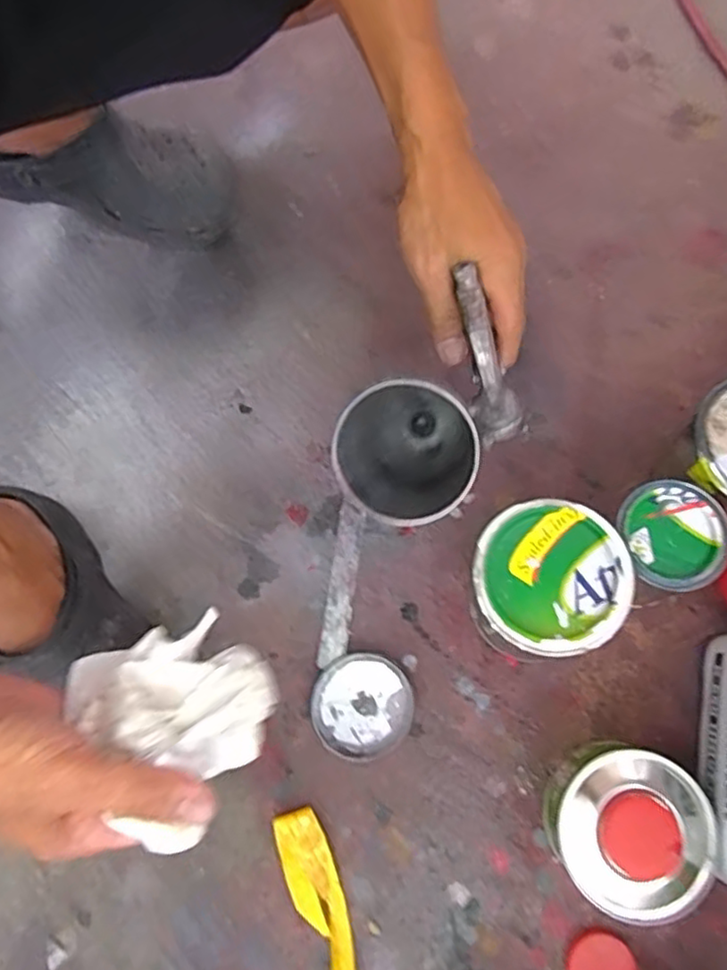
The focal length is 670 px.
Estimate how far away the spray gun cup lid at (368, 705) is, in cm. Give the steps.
Edge pixels: (362, 651), (362, 760)
Physical size ≈ 8.4 cm
Apparent size = 760 - 651 = 109 px
Depth = focal length · physical size / apparent size = 670 · 8.4 / 109 = 51.6 cm
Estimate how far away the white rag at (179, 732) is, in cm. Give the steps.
Edge pixels: (107, 651), (183, 852)
Physical size ≈ 11.7 cm
Apparent size = √((183 - 107)² + (852 - 651)²) = 215 px
Depth = focal length · physical size / apparent size = 670 · 11.7 / 215 = 36.5 cm
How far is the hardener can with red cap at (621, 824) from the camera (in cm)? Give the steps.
Edge pixels: (631, 746), (631, 925)
Physical size ≈ 12.0 cm
Apparent size = 925 - 746 = 179 px
Depth = focal length · physical size / apparent size = 670 · 12.0 / 179 = 44.9 cm
